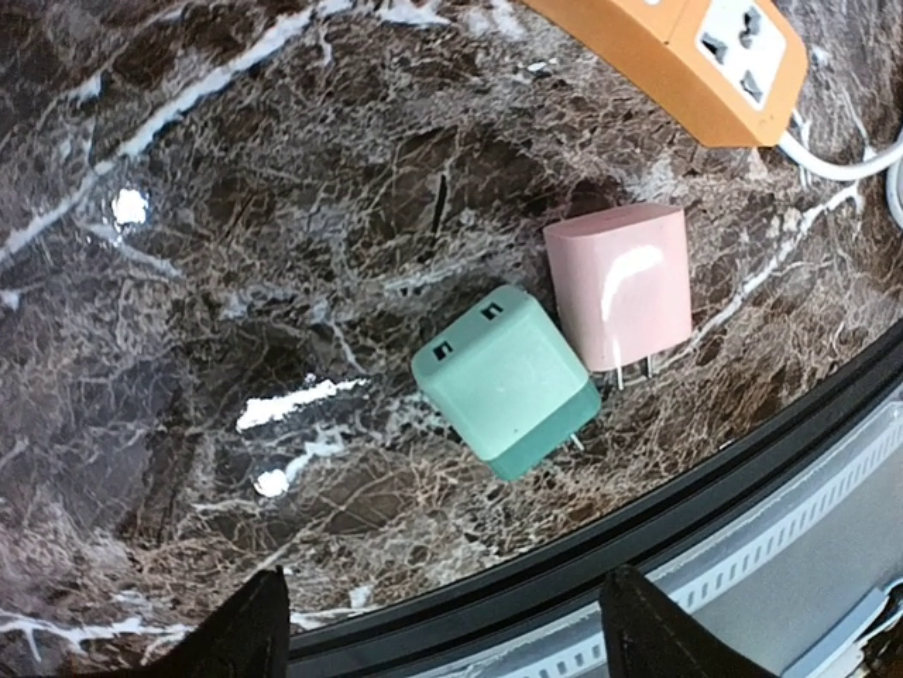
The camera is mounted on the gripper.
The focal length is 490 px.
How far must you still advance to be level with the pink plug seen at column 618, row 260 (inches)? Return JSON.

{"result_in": 2.4}

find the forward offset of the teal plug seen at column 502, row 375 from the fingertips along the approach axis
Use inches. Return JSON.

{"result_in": 2.1}

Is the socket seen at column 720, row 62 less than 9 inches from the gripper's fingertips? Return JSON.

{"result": true}

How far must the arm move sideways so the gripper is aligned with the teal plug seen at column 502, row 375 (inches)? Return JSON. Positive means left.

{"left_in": -0.6}

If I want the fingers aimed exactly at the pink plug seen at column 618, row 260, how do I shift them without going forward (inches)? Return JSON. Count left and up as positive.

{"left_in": -1.8, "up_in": 2.2}

